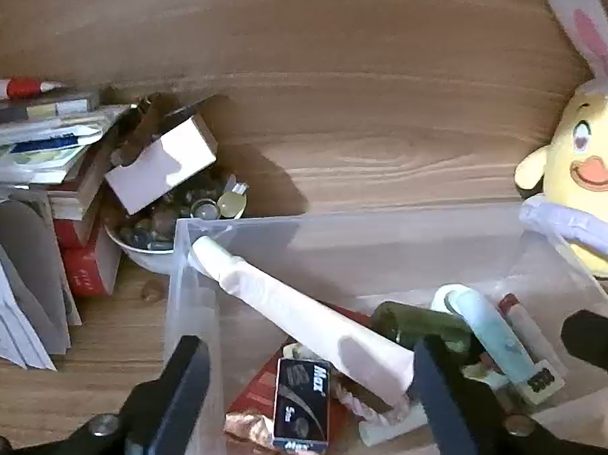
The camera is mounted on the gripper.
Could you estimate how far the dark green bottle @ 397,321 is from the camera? 0.222 m
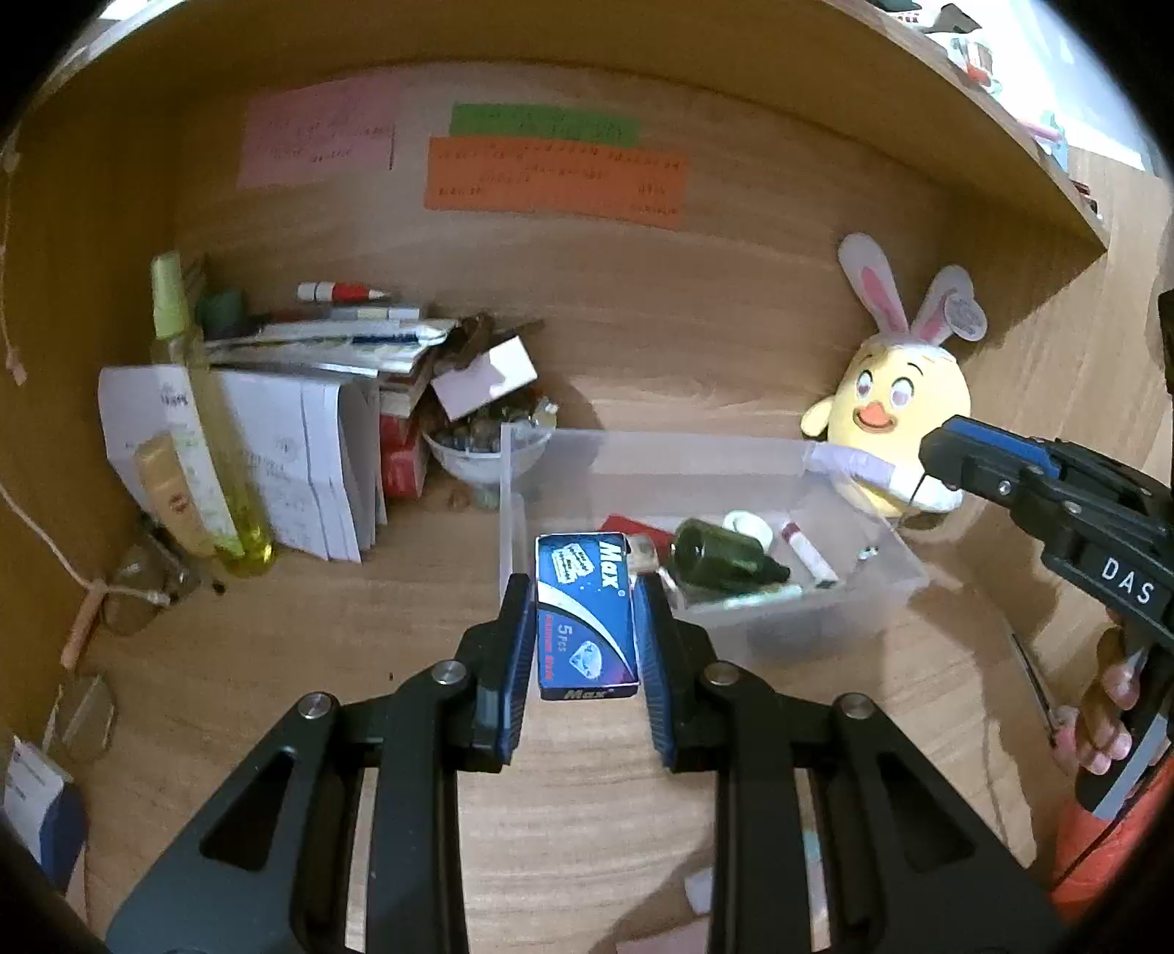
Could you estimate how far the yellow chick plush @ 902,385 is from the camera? 0.323 m
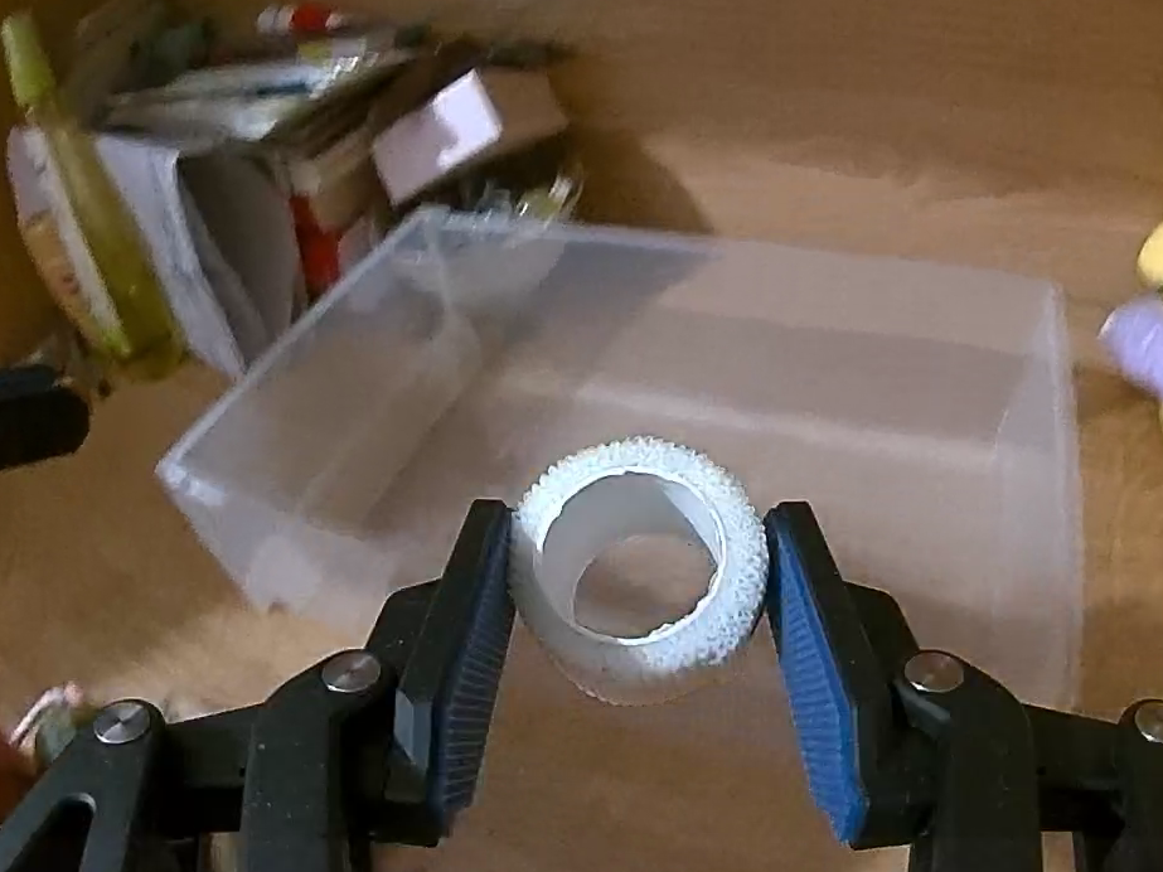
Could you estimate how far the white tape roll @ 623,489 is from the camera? 0.122 m
